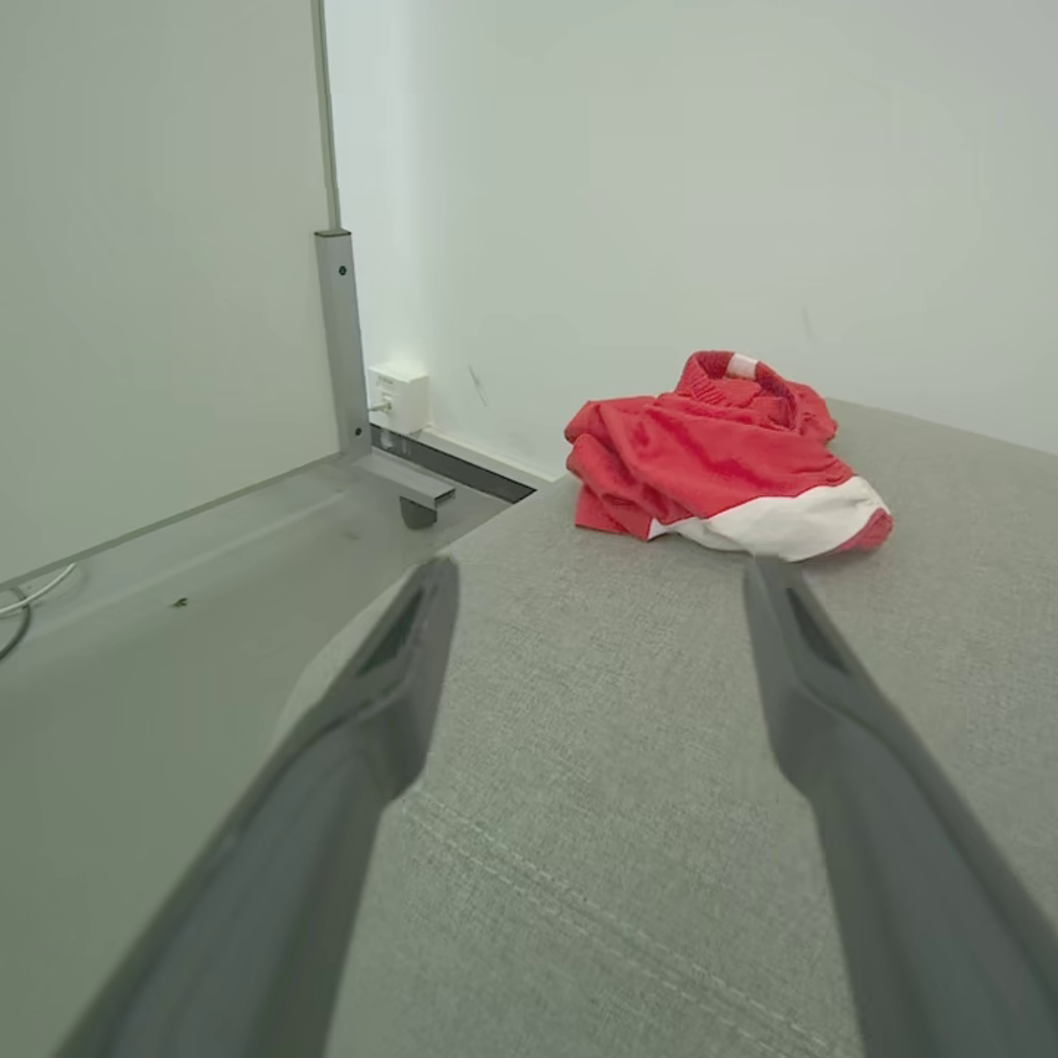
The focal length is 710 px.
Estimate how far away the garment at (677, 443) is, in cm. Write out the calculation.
Actual size ≈ 15.2 cm
Edges: (566, 428), (851, 468)
Size in pixels = √((851 - 566)² + (468 - 428)²) = 288 px
Depth = focal length · actual size / size in pixels = 710 · 15.2 / 288 = 37.5 cm
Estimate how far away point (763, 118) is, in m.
0.69
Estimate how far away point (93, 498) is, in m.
0.75
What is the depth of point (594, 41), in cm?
74.8
